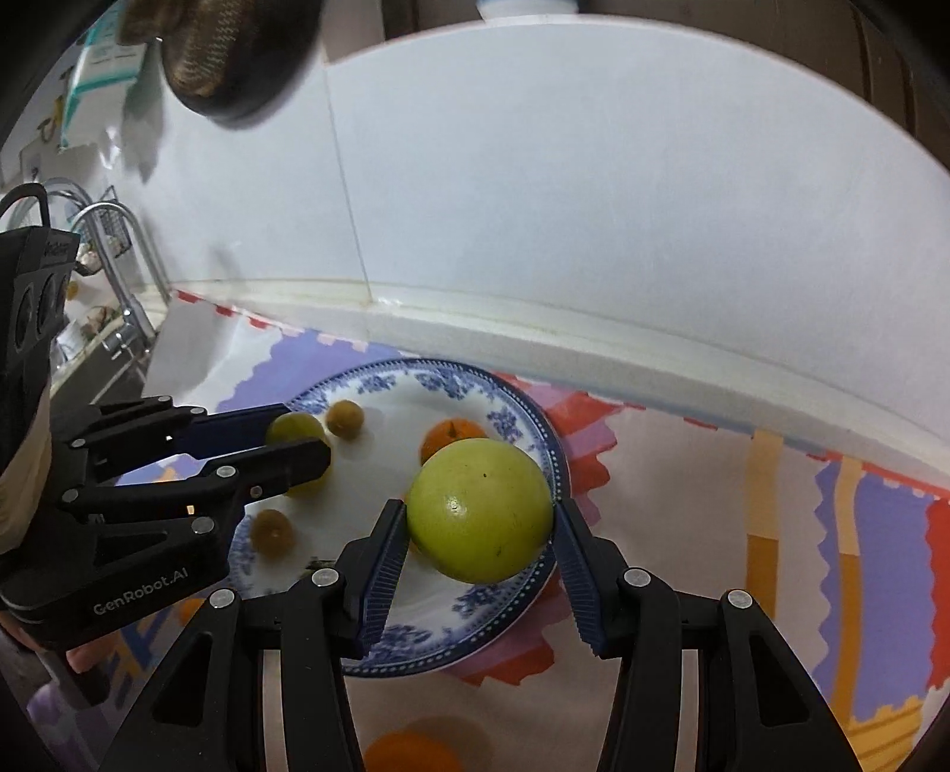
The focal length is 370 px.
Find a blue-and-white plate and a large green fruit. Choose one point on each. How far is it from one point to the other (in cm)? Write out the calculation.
Blue-and-white plate: at (440, 617), depth ≈ 14.9 cm
Large green fruit: at (480, 515), depth ≈ 9.7 cm
Gap in the image plane ≈ 7.0 cm
Depth gap = 14.9 - 9.7 = 5.2 cm
Distance = √(gap in the image plane² + depth gap²) = √(7.0² + 5.2²) = 8.7 cm
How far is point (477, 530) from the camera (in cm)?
9.6
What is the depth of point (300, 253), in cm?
28.4
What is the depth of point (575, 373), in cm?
23.9
